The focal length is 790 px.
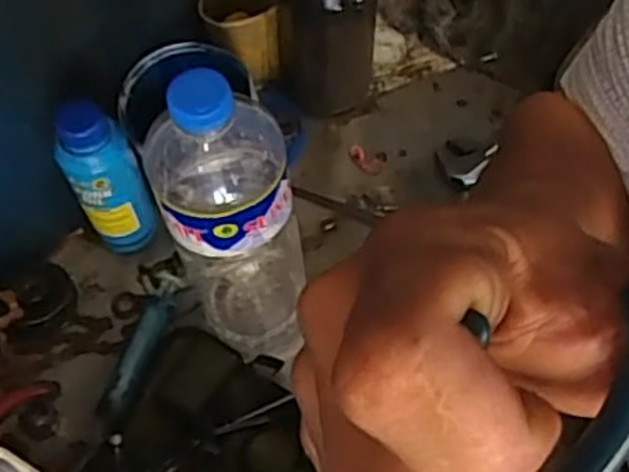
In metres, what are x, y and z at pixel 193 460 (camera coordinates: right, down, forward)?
(-0.084, 0.156, 0.559)

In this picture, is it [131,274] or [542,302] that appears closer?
[542,302]

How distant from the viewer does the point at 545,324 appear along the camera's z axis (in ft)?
0.522

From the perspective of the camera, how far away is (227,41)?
653mm

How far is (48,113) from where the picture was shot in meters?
0.566

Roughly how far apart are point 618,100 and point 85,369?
0.432 meters

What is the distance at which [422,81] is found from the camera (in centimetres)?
72.4

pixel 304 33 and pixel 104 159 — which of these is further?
pixel 304 33

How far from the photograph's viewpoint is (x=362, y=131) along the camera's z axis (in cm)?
69.7

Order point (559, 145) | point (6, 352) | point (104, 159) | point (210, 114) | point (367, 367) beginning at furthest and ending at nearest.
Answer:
point (6, 352)
point (104, 159)
point (210, 114)
point (559, 145)
point (367, 367)

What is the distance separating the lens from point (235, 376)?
0.587m

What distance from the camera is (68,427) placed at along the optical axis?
23.01 inches

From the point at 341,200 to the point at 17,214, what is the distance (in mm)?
250

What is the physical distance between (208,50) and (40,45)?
0.144m

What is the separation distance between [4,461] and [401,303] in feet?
1.341

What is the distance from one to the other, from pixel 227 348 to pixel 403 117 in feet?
0.859

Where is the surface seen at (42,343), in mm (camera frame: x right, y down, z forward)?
(-205, 81, 616)

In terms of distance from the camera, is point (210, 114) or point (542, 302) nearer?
point (542, 302)

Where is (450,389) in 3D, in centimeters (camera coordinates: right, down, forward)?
(2.1, 2.3, 11.8)

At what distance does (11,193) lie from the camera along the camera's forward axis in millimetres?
591

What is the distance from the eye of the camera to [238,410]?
0.571 metres

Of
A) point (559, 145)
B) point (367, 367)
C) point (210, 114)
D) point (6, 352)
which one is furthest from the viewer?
point (6, 352)

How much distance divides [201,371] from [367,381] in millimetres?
491
